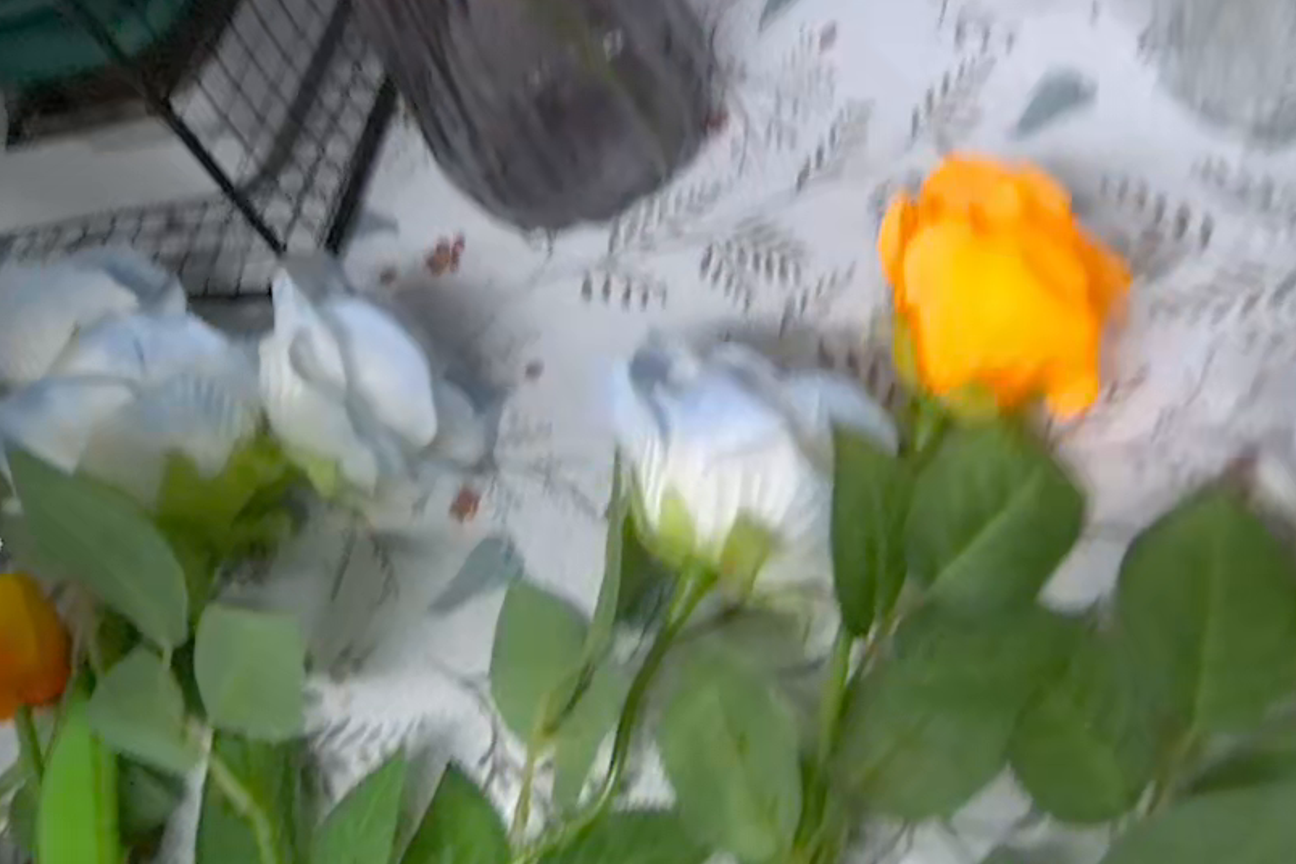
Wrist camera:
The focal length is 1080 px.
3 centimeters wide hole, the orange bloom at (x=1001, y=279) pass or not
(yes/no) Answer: no
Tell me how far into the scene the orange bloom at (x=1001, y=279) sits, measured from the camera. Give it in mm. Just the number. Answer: 253
